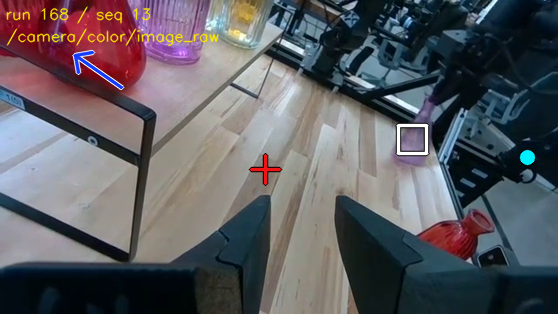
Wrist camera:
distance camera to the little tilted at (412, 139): 23.8 inches
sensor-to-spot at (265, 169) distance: 17.4 inches
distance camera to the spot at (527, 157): 30.3 inches
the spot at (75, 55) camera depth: 7.9 inches
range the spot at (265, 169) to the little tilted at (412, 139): 13.9 inches
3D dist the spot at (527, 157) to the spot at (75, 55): 39.6 inches
